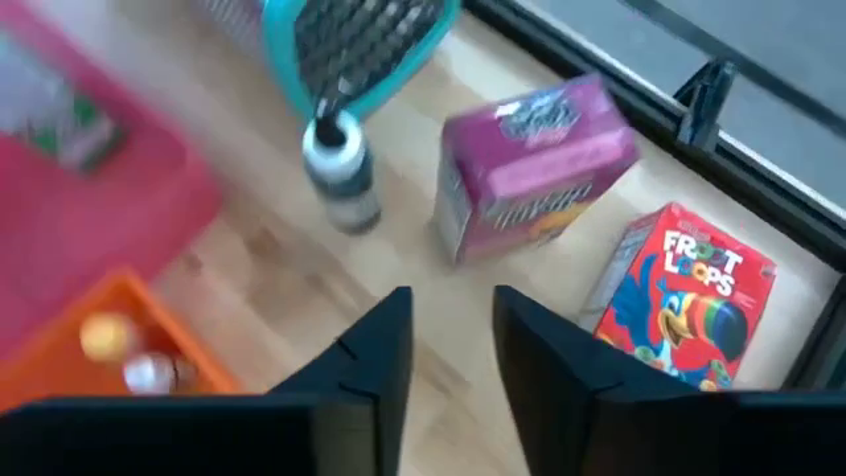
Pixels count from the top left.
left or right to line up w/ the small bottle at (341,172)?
left
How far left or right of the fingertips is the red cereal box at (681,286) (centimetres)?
right by 13.5 centimetres
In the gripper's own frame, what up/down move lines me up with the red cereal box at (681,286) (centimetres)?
down by 5.5 centimetres
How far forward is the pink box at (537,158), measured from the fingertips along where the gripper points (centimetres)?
7.1 centimetres
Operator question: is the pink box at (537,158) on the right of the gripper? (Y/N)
Y
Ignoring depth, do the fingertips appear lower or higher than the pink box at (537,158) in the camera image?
lower
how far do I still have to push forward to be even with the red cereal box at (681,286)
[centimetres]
11.8 centimetres
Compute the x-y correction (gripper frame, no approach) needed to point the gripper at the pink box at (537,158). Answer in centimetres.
right by 3.5 centimetres / up by 2.5 centimetres
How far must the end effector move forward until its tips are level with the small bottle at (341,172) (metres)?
0.106 metres
